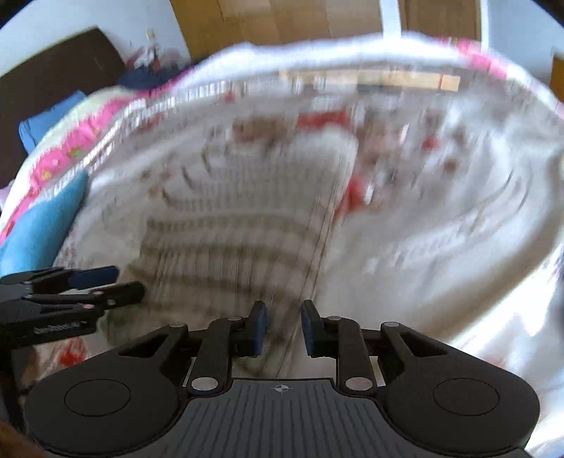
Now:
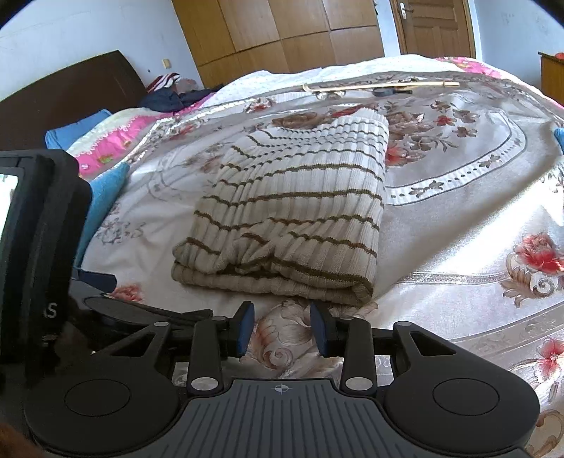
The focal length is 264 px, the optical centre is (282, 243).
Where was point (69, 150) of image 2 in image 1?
[41, 142]
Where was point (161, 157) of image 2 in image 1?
[119, 165]
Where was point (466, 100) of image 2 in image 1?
[464, 110]
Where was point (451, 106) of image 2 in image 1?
[445, 118]
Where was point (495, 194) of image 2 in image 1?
[466, 283]
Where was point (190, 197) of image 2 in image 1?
[133, 234]
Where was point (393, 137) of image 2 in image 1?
[363, 163]
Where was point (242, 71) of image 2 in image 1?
[229, 39]
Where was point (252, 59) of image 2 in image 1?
[241, 27]
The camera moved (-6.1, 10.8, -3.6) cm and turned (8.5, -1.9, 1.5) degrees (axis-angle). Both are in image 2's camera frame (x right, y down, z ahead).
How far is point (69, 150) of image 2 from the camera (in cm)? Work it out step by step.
Same point in image 1: (41, 142)
Lens distortion: too large to triangulate
Depth by eye ≈ 72.5 cm
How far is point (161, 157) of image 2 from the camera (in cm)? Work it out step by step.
Same point in image 1: (119, 165)
Lens distortion: too large to triangulate
Depth by eye ≈ 52.7 cm
